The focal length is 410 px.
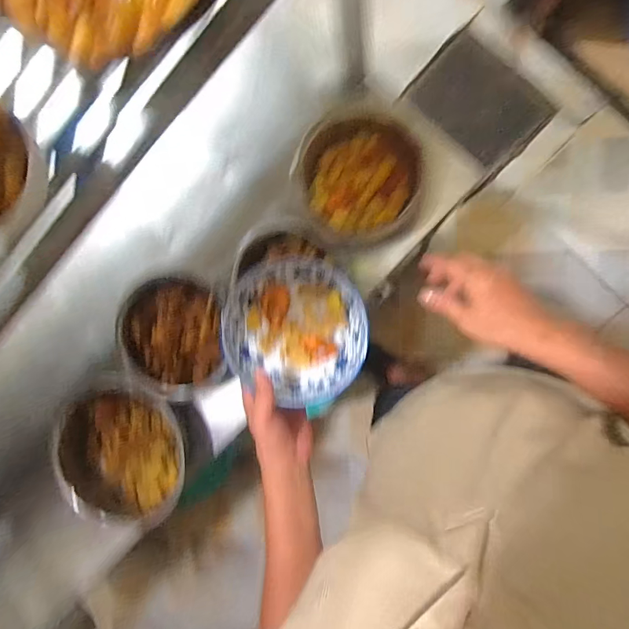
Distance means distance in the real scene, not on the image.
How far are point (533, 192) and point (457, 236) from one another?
330mm

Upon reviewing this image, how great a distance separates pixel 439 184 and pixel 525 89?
88.9cm

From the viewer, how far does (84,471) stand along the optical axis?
74.1cm

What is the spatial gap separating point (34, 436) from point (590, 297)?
159.1 cm

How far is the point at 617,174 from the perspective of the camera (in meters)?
1.257

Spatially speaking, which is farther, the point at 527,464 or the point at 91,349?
the point at 91,349

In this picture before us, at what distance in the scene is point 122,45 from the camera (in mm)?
381

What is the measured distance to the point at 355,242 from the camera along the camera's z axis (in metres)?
0.634

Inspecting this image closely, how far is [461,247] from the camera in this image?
130.4 centimetres

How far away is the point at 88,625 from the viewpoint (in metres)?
1.408

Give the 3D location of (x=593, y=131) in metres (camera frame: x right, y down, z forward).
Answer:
(0.869, -0.570, 1.261)

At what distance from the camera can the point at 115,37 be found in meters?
0.376

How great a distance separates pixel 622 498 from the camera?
0.240 m

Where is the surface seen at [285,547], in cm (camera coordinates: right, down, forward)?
(-3.3, 26.8, 46.6)

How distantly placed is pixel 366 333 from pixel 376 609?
0.905 feet

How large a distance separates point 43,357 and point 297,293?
26.56 inches

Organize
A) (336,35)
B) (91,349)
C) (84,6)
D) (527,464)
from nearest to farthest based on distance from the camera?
1. (527,464)
2. (84,6)
3. (336,35)
4. (91,349)

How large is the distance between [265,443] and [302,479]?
69 millimetres

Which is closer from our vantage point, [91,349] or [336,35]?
[336,35]

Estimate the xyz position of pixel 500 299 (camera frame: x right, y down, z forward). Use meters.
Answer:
(0.185, -0.015, 0.403)

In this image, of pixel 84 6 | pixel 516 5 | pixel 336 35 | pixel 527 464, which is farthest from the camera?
pixel 516 5

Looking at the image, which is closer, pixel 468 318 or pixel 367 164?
pixel 468 318

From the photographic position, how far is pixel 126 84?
39.4 centimetres
